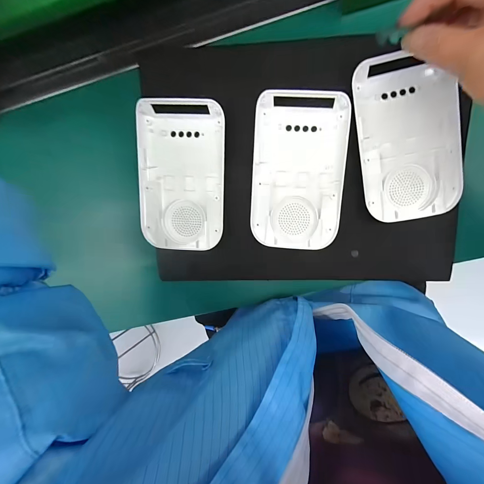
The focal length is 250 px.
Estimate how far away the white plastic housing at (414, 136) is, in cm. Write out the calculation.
Edge pixels: (400, 51), (419, 218)
Actual span ≈ 17.2 cm
Span in pixels = √((419 - 400)² + (218 - 51)²) = 168 px
Depth = focal length × actual span / span in pixels = 250 × 17.2 / 168 = 25.6 cm
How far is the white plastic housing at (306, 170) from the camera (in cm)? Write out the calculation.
Edge pixels: (304, 89), (296, 249)
Actual span ≈ 17.5 cm
Span in pixels = √((304 - 296)² + (249 - 89)²) = 160 px
Depth = focal length × actual span / span in pixels = 250 × 17.5 / 160 = 27.3 cm
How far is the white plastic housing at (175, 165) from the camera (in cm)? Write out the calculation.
Edge pixels: (179, 98), (179, 249)
Actual span ≈ 17.0 cm
Span in pixels = 249 - 98 = 151 px
Depth = focal length × actual span / span in pixels = 250 × 17.0 / 151 = 28.1 cm
